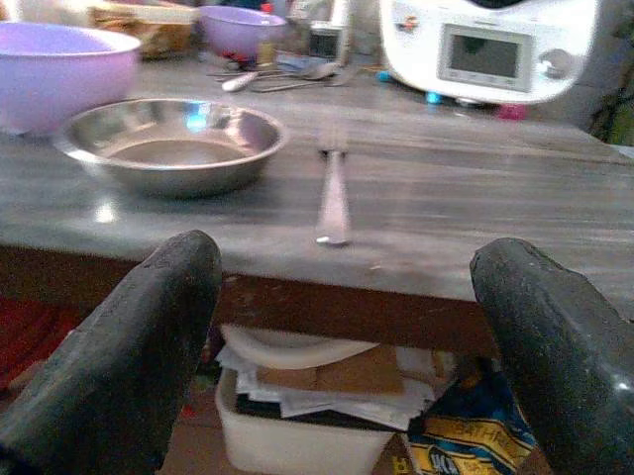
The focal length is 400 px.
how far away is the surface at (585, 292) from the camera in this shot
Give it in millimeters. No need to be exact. Roughly 71 mm.
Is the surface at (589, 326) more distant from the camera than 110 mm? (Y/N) N.
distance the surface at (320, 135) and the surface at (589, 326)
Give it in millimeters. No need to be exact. About 332 mm, straight-line.
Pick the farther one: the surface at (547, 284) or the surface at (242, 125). That's the surface at (242, 125).
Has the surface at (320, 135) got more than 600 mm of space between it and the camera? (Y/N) N.
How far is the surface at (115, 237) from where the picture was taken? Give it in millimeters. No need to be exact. 211 mm, roughly.
